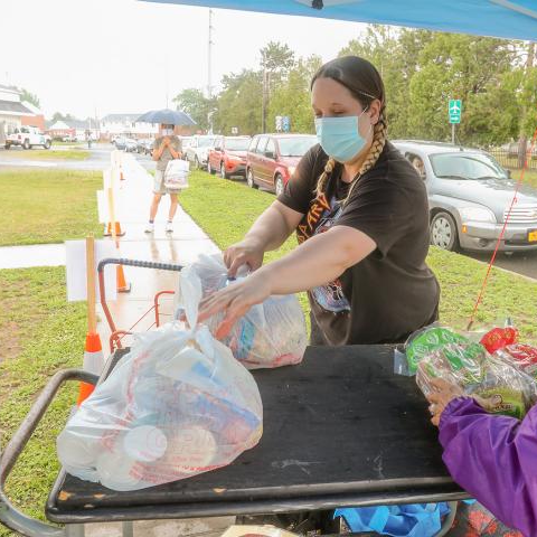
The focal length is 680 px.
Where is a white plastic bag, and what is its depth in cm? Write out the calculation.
Pixel: (165, 414)
Opposite edges: (62, 463), (247, 371)
Size in pixels = √((247 - 62)² + (463 - 371)²) = 207 px
True size ≈ 35.1 cm
Depth = focal length × true size / size in pixels = 680 × 35.1 / 207 = 115.3 cm
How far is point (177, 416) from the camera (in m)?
1.129
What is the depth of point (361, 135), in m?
1.653
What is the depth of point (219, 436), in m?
1.160
